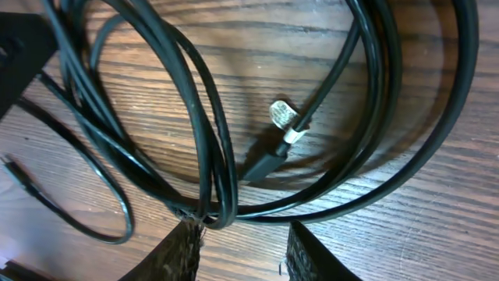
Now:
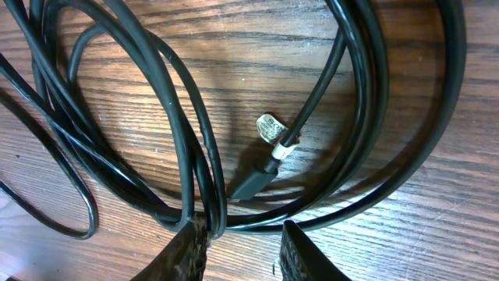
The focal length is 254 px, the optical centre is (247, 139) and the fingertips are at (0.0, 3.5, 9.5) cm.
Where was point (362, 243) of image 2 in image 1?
[362, 225]
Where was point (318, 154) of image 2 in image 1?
[326, 139]
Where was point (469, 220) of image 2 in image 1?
[462, 202]
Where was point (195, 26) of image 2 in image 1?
[215, 15]
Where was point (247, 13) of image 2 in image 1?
[267, 5]
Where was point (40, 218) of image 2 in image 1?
[44, 202]
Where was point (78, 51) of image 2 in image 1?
[101, 39]
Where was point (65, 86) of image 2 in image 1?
[86, 73]
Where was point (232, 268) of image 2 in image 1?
[236, 250]
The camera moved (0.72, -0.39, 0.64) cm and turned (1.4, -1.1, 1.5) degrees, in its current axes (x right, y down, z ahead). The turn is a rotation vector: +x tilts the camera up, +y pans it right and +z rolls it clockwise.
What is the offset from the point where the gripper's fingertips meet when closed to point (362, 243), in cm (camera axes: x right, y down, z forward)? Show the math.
Match in image 1: (362, 225)
Lens distortion: small, but the parallax is too slight for a reliable depth
Estimated depth ≈ 10.6 cm
Right of the camera = (x − centre x) × depth / focal length = (362 − 247) × 10.6 / 254 = 4.8 cm
Down from the camera = (y − centre y) × depth / focal length = (243 − 139) × 10.6 / 254 = 4.3 cm
From the fingertips = (right, down, depth) − fingertips = (4.8, 4.3, 10.6) − (0.0, 3.5, 9.5) = (4.8, 0.8, 1.1) cm
If I closed now, would that point be between the fingertips? maybe
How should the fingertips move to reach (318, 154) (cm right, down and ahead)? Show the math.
Match in image 1: (326, 139)
Lens distortion: small
Without the rotation = (326, 139) rotated by (-1.4, 1.1, -1.5) degrees = (331, 143)
Parallax in x = 331 − 318 = 13 px
Pixels from centre = 331 − 247 = 84 px
Depth = (focal length × move right − pixels from centre × move ahead) / parallax = (254 × 0.72 − 84 × 0.64) / 13 = (182.88 − 53.76) / 13 = 129.12 / 13 = 9.9 cm
Right of the camera = (x − centre x) × depth / focal length = (318 − 247) × 9.9 / 254 = 2.8 cm
Down from the camera = (y − centre y) × depth / focal length = (154 − 139) × 9.9 / 254 = 0.6 cm
From the fingertips = (right, down, depth) − fingertips = (2.8, 0.6, 9.9) − (0.0, 3.5, 9.5) = (2.8, -2.9, 0.4) cm
If I closed now, would that point be between the fingertips? no
